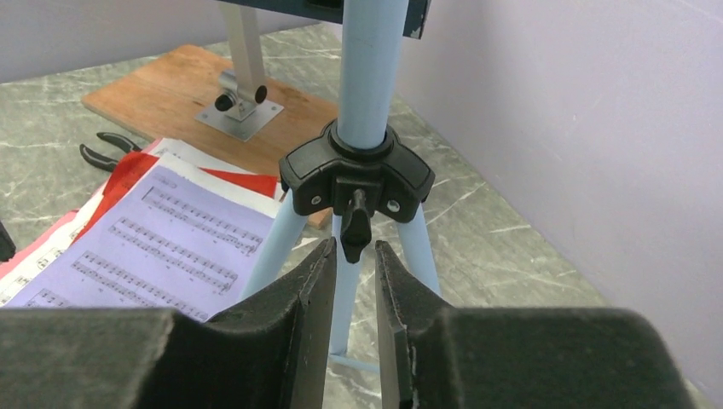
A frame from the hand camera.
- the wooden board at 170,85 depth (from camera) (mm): 613
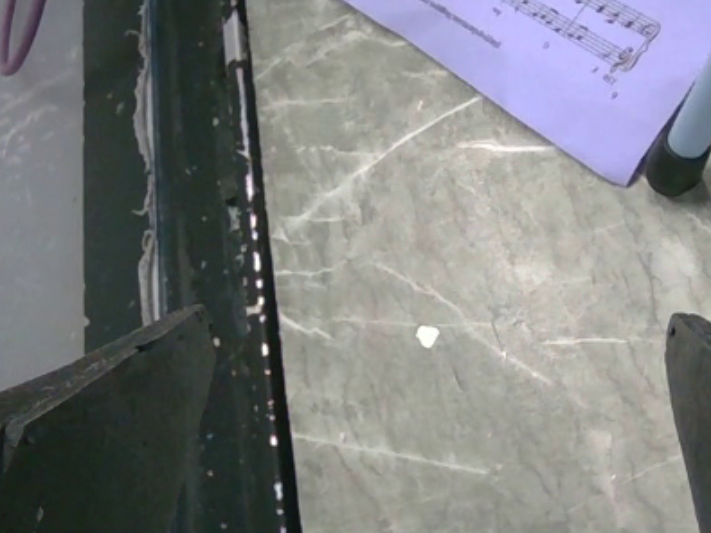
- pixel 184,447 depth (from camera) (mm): 143
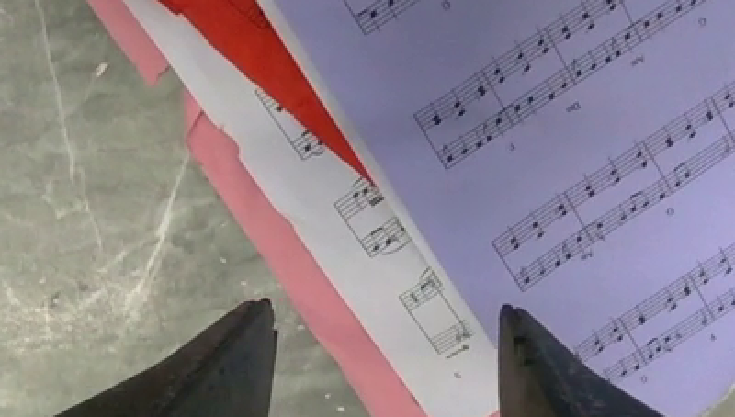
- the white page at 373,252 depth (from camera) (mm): 275
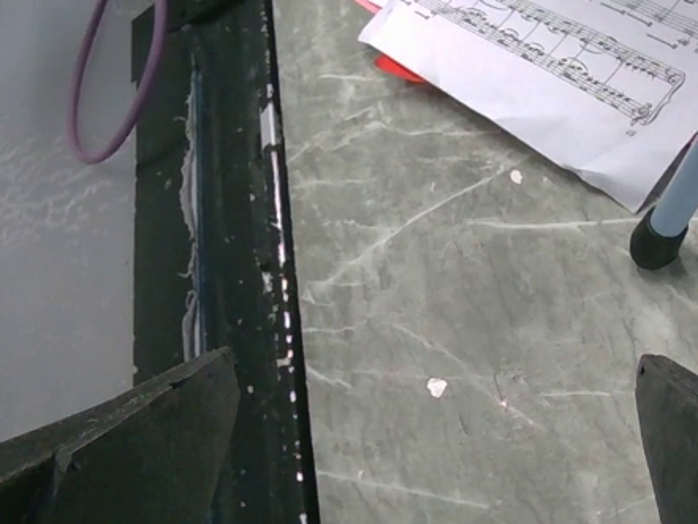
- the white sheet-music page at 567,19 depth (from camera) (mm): 327
